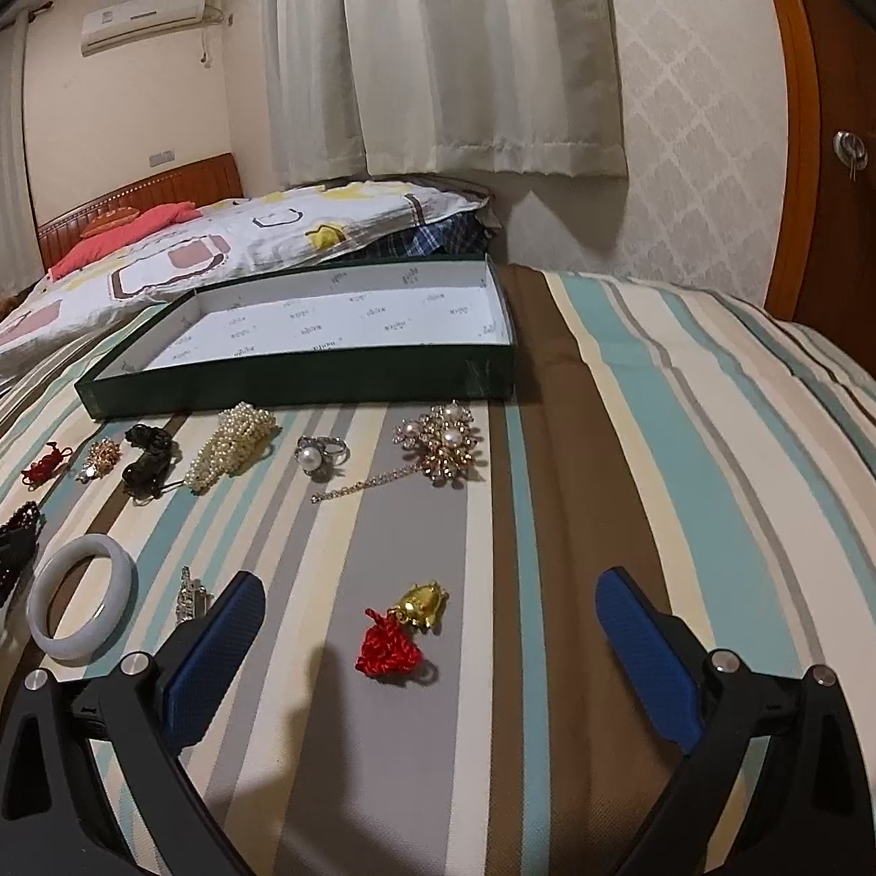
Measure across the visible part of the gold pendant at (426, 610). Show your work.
Actual size ≈ 1.4 cm
Endpoints: (407, 591), (437, 622)
Apparent size = √((437 − 407)² + (622 − 591)²) = 43 px
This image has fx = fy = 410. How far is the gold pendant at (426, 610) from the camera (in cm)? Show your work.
Distance = focal length × actual size ÷ apparent size = 410 × 1.4 ÷ 43 = 13.3 cm
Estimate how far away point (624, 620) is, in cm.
9.4
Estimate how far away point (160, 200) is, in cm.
176.3
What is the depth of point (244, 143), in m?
1.795
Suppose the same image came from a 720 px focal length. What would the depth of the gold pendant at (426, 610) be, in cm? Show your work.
Distance = focal length × actual size ÷ apparent size = 720 × 1.4 ÷ 43 = 23.4 cm
